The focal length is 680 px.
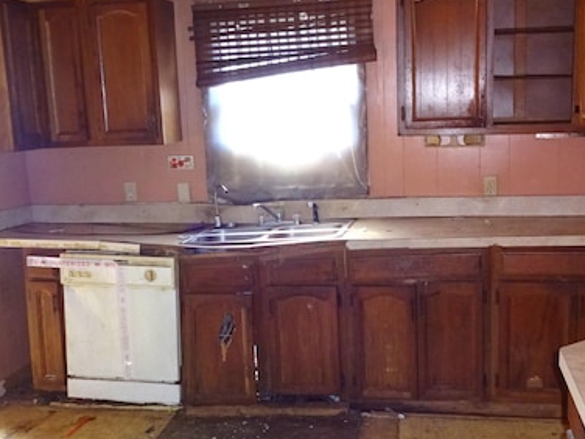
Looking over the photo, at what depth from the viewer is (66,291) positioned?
3.57 metres

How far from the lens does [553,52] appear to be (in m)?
3.47

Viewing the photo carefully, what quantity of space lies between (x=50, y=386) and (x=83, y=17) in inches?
78.3

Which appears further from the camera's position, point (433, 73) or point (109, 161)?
point (109, 161)

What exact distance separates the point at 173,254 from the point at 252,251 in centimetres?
40

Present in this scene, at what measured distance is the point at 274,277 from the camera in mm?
3328

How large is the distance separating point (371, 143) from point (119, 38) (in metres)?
1.46

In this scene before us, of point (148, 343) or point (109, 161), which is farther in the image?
point (109, 161)

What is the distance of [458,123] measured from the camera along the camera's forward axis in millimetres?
3386

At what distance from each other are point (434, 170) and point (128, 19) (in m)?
1.82

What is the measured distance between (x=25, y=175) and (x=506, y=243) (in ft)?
9.42

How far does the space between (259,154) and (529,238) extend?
5.17ft

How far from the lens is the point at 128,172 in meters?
4.09

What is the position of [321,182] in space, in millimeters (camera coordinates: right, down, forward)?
(165, -205, 3821)

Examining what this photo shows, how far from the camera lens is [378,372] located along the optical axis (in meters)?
3.34

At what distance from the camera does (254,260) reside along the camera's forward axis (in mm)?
3329

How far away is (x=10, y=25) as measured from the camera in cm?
355

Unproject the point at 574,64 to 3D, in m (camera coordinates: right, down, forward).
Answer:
(1.34, -0.74, 3.18)

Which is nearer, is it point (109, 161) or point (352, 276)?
point (352, 276)

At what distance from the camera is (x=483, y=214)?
3.67 m

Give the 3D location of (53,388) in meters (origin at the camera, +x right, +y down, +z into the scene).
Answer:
(-1.30, 0.92, 3.73)
